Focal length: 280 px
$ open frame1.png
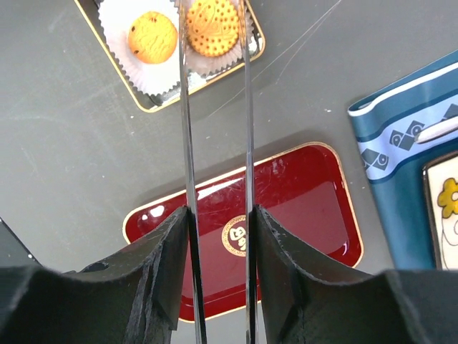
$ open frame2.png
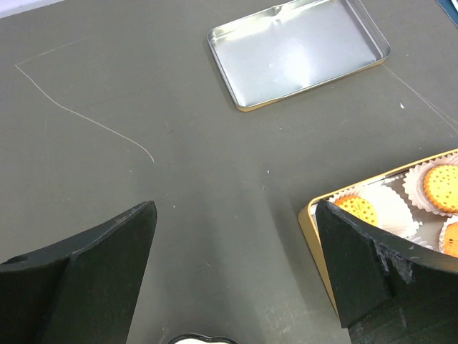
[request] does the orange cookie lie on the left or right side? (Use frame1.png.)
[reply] left
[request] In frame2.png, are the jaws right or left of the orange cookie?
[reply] left
